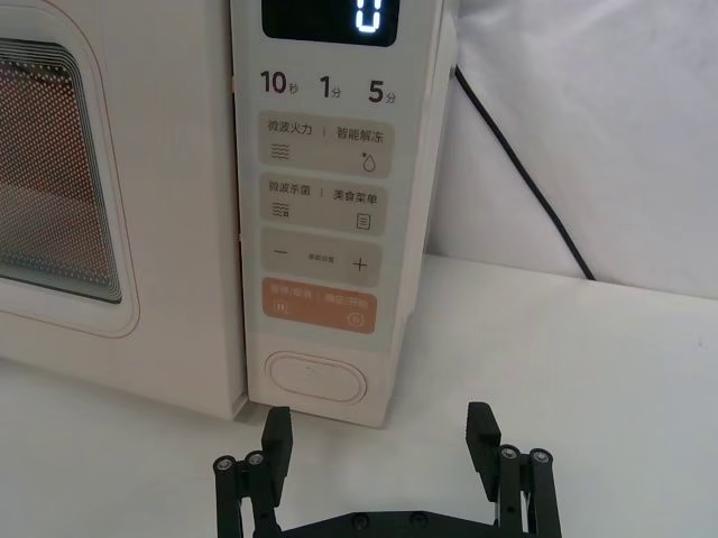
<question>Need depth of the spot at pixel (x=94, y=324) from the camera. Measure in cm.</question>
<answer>25.5 cm</answer>
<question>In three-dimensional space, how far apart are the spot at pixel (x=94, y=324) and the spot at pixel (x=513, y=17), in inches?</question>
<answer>16.1 in</answer>
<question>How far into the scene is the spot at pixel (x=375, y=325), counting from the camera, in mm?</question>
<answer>213 mm</answer>
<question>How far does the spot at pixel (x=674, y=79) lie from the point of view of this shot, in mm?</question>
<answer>370 mm</answer>
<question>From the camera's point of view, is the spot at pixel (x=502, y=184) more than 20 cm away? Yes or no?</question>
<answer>yes</answer>
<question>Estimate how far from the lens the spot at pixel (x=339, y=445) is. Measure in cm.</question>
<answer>25.2 cm</answer>
